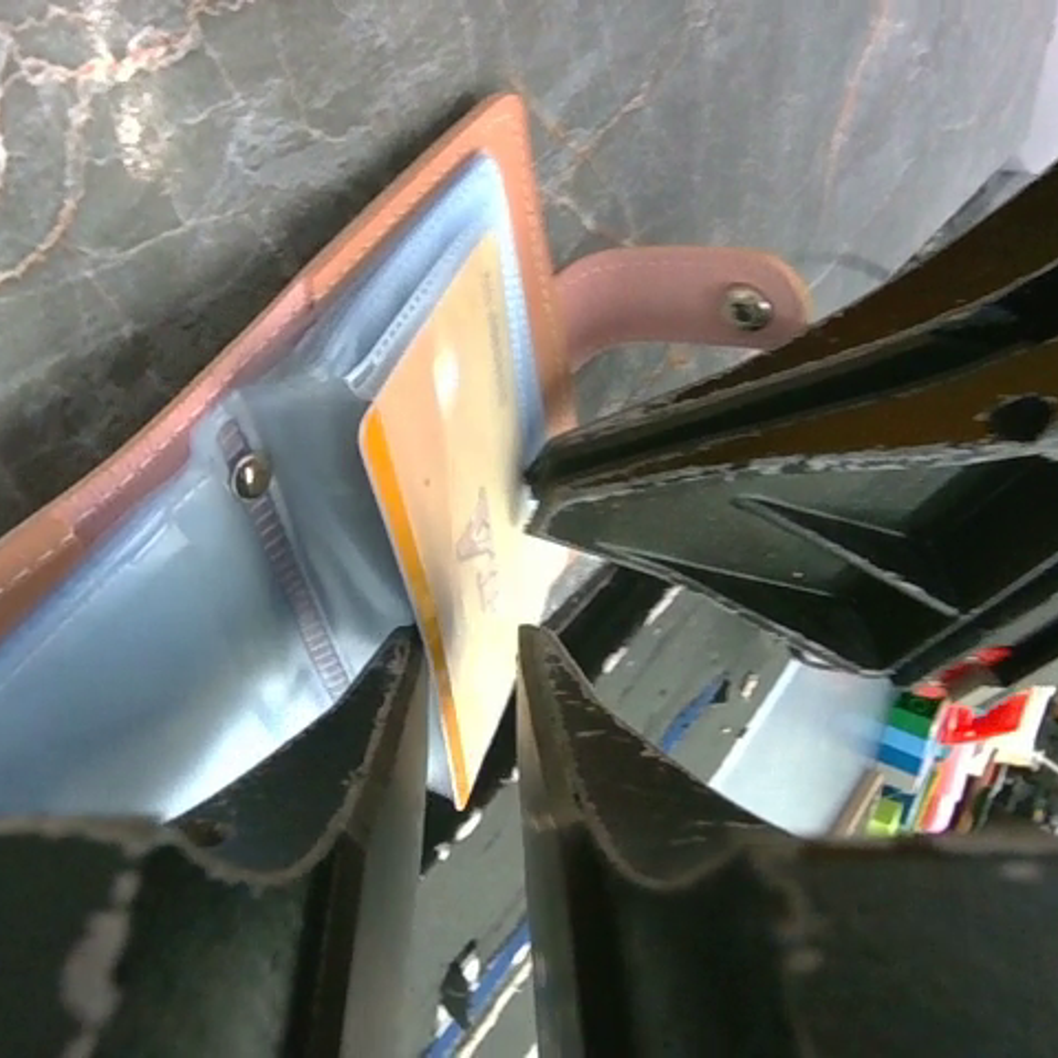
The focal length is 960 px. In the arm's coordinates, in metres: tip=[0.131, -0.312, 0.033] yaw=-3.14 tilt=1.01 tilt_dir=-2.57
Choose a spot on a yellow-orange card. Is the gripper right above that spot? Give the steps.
Yellow-orange card: pixel (439, 430)
Spot straight below the gripper: (352, 605)
Offset right in the image ≈ 0.004 m
Offset up in the image ≈ 0.033 m
Image right, in the arm's axes = (cos(yaw), sin(yaw)) = (cos(-3.14), sin(-3.14)) = (-1.000, -0.002)
Image up, in the arm's axes = (-sin(yaw), cos(yaw)) = (0.002, -1.000)
Move = offset right · image right + offset up · image up = 0.004 · (-1.000, -0.002) + 0.033 · (0.002, -1.000) = (-0.004, -0.033) m
Target = tip + move = (0.131, -0.312) + (-0.004, -0.033) = (0.127, -0.345) m
Distance to move = √((-0.004)² + (-0.033)²) = 0.033 m
Lined up (within 0.02 m)? 0.033 ≥ 0.02, so no
